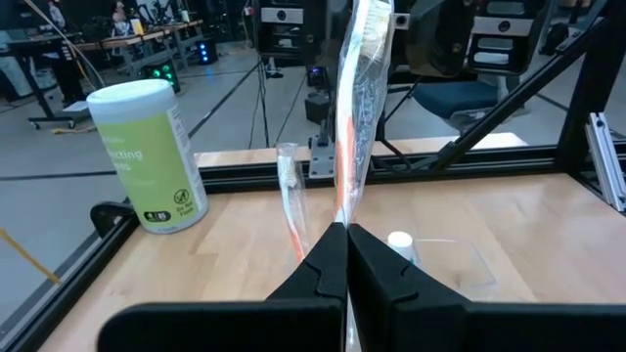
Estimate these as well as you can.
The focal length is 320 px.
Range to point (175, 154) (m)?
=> 0.442 metres.
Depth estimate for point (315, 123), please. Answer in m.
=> 3.166 metres.
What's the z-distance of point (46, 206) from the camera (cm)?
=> 226.1 centimetres.
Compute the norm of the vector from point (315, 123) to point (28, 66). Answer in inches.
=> 135.5 inches.
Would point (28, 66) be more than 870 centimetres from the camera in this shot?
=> No.
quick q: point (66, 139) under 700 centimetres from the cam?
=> Yes.
